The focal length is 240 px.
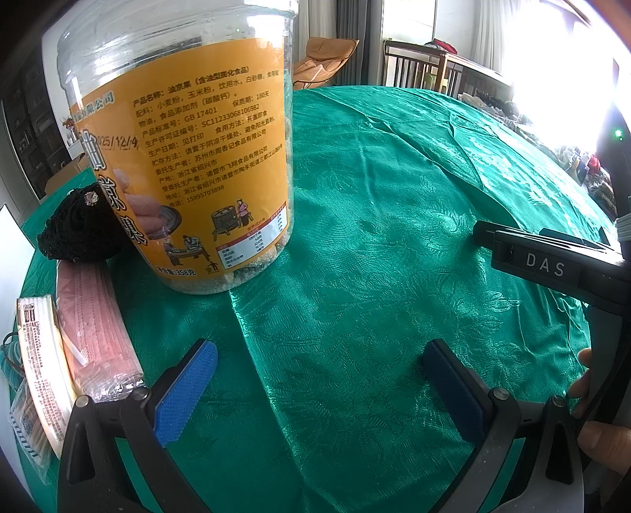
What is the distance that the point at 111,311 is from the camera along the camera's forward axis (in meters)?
0.10

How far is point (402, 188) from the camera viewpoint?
7.42 inches

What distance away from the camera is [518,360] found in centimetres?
10.1

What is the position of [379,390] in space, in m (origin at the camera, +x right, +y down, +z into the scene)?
(0.028, 0.055, 0.101)

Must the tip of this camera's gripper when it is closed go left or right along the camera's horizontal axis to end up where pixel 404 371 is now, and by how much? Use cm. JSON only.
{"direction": "right", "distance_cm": 4.1}

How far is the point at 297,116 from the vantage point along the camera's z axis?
29.7 cm

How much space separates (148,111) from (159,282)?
0.375 feet

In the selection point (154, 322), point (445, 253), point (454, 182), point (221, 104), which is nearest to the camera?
point (221, 104)

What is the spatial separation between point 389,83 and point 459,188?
240.5cm

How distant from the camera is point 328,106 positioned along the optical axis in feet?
1.08

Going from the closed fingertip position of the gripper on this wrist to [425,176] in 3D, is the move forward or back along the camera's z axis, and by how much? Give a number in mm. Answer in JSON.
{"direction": "forward", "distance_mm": 71}

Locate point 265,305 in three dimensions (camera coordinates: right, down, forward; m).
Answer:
(-0.029, 0.018, 0.128)

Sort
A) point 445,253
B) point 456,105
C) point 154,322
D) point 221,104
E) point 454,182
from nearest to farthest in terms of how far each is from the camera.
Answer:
point 221,104
point 154,322
point 445,253
point 454,182
point 456,105

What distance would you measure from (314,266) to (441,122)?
1.216 ft

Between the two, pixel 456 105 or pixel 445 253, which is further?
pixel 456 105

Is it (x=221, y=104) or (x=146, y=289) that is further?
(x=146, y=289)

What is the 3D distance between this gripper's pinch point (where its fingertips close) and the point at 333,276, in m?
0.03

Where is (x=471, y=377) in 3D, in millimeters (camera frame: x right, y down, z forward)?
(57, 39, 72)

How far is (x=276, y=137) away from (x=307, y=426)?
0.414ft

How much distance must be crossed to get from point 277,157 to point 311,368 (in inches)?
3.86

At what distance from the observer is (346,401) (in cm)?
9.9

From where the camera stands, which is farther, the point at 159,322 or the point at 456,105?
the point at 456,105

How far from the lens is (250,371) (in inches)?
4.21

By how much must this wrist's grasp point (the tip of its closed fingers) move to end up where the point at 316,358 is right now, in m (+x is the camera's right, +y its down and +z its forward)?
(-0.001, 0.006, -0.019)

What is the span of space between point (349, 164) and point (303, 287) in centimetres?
13.7

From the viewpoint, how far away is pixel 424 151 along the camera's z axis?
0.23 metres

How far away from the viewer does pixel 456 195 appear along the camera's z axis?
7.36 inches
